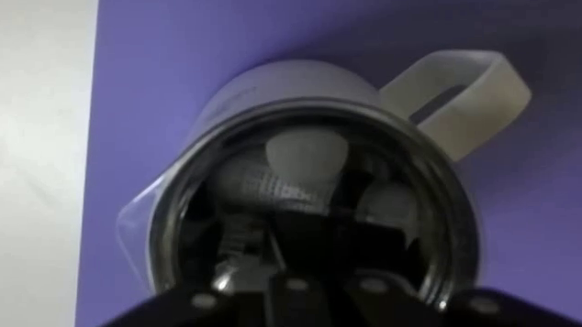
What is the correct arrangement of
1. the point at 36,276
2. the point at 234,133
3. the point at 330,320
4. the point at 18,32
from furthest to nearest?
the point at 36,276
the point at 18,32
the point at 234,133
the point at 330,320

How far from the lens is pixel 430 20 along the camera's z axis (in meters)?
0.260

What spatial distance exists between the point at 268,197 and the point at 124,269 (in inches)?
4.82

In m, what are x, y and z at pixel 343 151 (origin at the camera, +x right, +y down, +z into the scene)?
(0.013, -0.003, 0.179)

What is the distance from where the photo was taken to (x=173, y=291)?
0.120 meters

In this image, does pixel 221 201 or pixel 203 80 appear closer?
pixel 221 201

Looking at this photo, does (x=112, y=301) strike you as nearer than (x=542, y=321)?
No

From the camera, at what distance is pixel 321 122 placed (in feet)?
0.567

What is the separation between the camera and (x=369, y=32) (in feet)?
0.853

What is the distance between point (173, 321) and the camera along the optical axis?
11.1 cm

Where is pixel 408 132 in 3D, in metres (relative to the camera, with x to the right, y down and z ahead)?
(0.028, -0.007, 0.171)

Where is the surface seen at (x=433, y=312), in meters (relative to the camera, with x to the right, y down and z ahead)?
(0.024, 0.026, 0.123)

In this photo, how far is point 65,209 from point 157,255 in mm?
115

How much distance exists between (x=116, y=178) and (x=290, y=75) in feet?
0.321

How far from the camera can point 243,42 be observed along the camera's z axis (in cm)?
25.9

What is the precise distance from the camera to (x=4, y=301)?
0.285m

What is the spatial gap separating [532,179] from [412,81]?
0.249 ft

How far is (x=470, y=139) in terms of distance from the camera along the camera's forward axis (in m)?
0.185

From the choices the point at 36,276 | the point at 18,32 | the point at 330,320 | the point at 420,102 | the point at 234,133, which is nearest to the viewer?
the point at 330,320

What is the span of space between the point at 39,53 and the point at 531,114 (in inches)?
7.50

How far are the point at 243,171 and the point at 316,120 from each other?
26 mm

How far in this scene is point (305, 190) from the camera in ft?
0.598

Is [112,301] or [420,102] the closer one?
[420,102]
